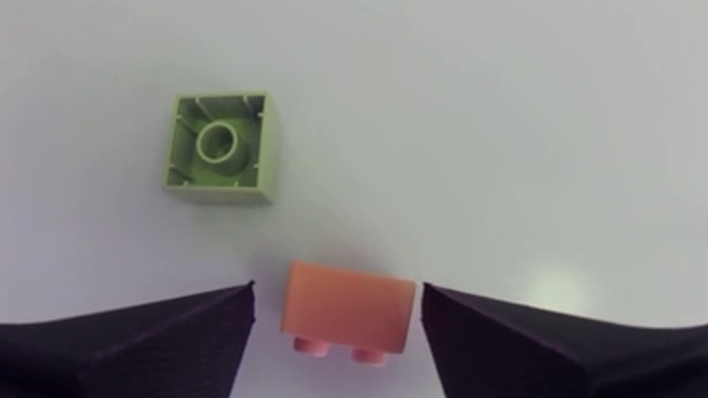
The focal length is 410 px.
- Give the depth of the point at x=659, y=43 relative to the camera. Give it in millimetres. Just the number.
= 152
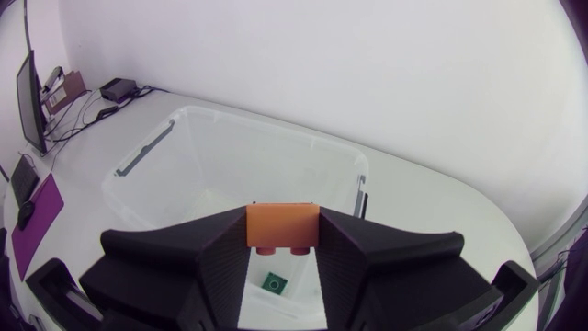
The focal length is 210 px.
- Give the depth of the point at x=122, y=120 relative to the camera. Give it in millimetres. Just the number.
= 572
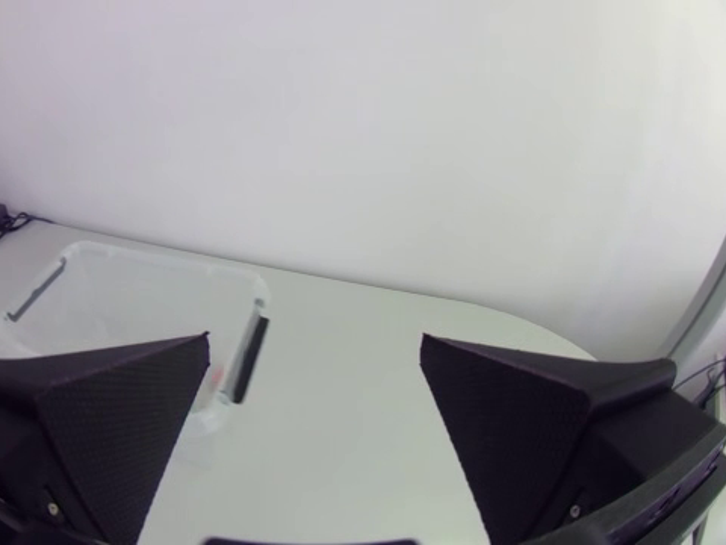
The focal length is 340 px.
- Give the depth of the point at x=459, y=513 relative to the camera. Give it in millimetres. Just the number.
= 334
